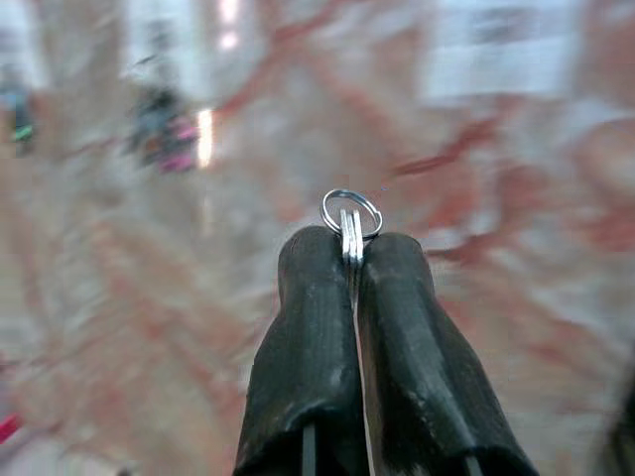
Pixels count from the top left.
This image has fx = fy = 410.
**Question:** What's the camera's distance to the keys located at (352,220)?
(A) 0.016 metres
(B) 0.057 metres
(C) 0.030 metres
(D) 0.106 metres
**Answer:** (D)

**Question:** Is point (489,333) nearer to the point the photo was taken from than point (90,365)?
(A) No
(B) Yes
**Answer:** (B)

**Question:** How far away from the viewer does point (23,266) sit?
(A) 0.334 metres
(B) 0.188 metres
(C) 0.593 metres
(D) 0.106 metres
**Answer:** (C)

**Question:** Find the depth of point (573,396).
(A) 0.833 metres
(B) 0.371 metres
(C) 0.556 metres
**Answer:** (B)

